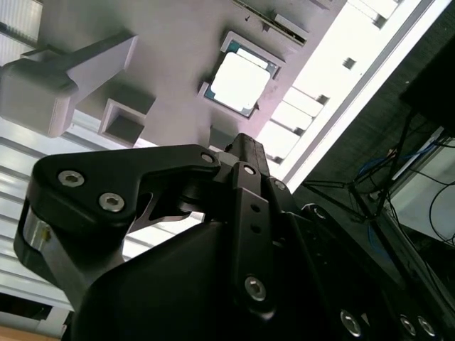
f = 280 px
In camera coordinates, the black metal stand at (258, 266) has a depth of 2.9 inches.
